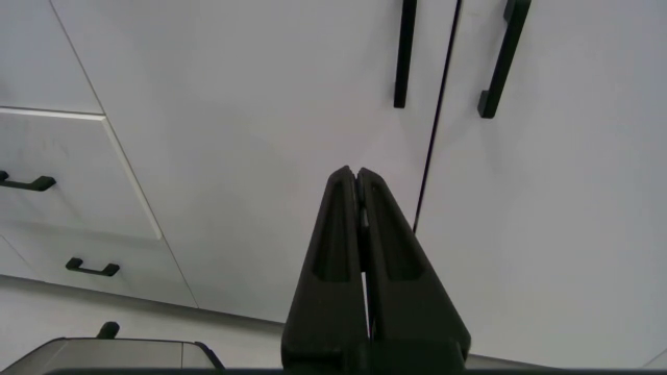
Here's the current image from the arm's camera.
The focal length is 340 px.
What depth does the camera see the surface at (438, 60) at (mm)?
Roughly 278 mm.
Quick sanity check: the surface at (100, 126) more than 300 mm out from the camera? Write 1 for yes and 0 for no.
1
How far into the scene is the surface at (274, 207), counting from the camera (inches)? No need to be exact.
Roughly 17 in.
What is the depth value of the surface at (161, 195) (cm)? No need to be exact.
Roughly 46 cm.
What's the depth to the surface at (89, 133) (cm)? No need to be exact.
Roughly 41 cm.
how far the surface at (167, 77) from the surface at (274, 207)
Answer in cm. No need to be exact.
Roughly 19 cm.
